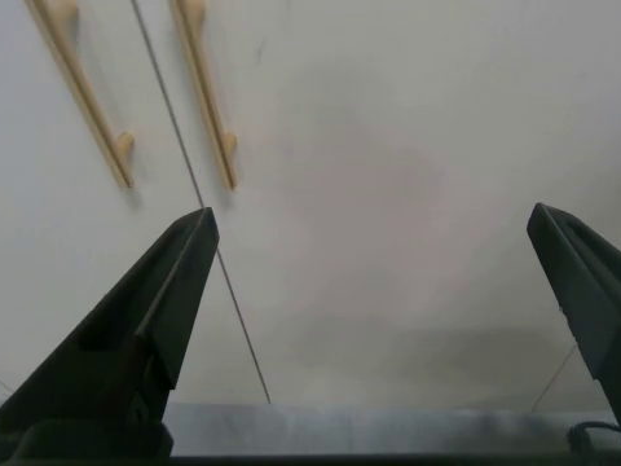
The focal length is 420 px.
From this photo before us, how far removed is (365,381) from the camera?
1.912 ft

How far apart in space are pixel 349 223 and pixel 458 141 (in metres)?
0.119

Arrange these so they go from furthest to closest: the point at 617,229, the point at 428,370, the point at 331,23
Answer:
the point at 428,370, the point at 617,229, the point at 331,23

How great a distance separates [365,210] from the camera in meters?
0.367

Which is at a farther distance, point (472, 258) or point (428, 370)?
point (428, 370)

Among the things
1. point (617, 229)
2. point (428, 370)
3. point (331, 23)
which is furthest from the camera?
point (428, 370)

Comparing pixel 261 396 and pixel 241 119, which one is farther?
pixel 261 396

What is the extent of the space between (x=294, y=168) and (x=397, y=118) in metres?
0.092

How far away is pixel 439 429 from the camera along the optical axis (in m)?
0.742

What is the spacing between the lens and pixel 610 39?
249 mm

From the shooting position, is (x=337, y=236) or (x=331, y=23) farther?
(x=337, y=236)

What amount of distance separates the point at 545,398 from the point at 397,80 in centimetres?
54.0

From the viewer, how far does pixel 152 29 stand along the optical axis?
0.275m

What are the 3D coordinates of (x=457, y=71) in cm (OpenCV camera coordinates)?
(9.9, -10.8, 27.4)

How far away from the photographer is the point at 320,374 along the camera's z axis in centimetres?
58.0

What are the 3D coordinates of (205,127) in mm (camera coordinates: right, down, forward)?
(-79, -80, 324)

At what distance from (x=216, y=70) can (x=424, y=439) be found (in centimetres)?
70.8

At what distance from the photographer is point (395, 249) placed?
1.301ft

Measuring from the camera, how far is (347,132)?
31.4 centimetres

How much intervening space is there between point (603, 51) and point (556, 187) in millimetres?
111

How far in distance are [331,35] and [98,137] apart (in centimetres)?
18.0

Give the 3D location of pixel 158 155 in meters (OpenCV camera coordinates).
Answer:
(-0.121, -0.062, 0.347)

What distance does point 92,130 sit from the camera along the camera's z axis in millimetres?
308
